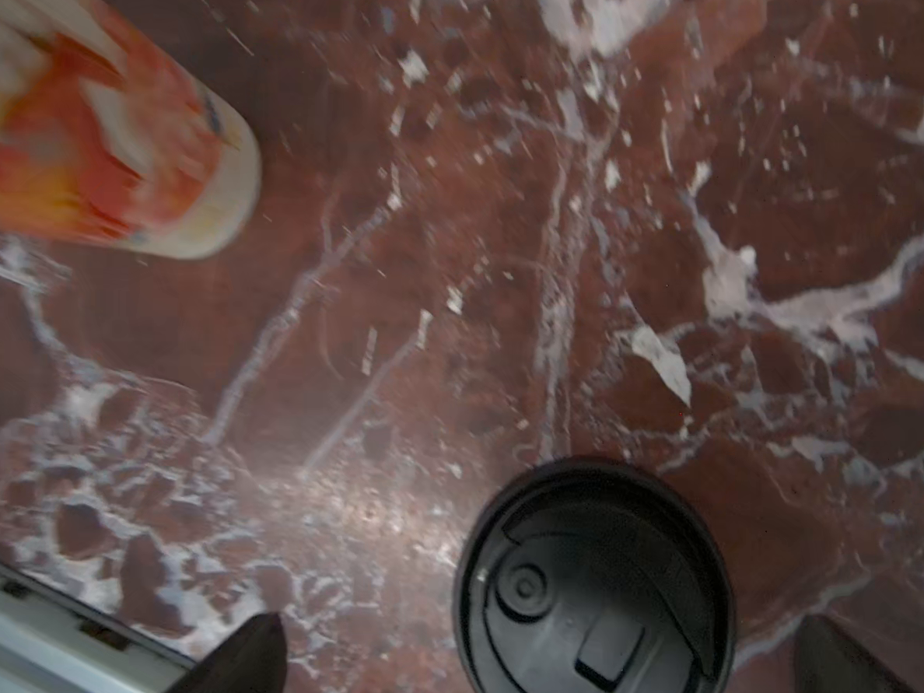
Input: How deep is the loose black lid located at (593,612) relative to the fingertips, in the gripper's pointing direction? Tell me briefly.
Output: Roughly 4.3cm ahead of the tips.
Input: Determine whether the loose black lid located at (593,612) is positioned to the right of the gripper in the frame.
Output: yep
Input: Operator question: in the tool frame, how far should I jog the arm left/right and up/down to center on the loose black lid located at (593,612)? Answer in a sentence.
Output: It's 1.7cm to the right and 4.9cm down in the gripper's frame.
